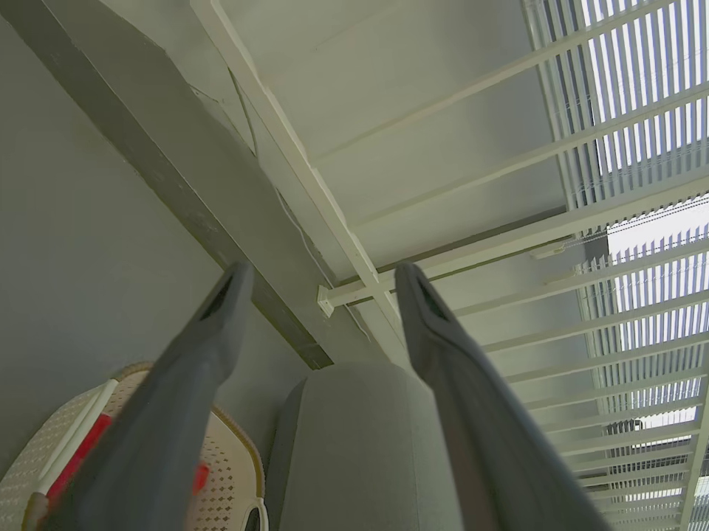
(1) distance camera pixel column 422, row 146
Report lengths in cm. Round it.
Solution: around 100 cm
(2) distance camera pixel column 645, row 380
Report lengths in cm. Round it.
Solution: around 125 cm
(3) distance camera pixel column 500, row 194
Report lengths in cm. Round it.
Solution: around 108 cm
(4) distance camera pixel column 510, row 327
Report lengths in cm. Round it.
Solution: around 120 cm
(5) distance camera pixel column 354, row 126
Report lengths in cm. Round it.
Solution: around 96 cm
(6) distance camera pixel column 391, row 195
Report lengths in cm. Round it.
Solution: around 109 cm
